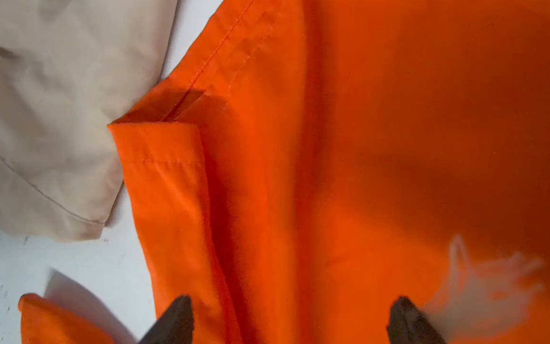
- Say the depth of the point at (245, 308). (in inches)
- About 7.2 inches.
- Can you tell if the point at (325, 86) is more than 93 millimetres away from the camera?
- Yes.
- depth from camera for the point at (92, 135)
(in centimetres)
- Approximately 22.0 centimetres.
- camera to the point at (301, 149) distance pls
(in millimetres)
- It's 166 millimetres away.
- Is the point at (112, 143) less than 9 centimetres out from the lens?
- No.
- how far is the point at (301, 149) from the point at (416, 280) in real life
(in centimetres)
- Close to 7.7 centimetres.
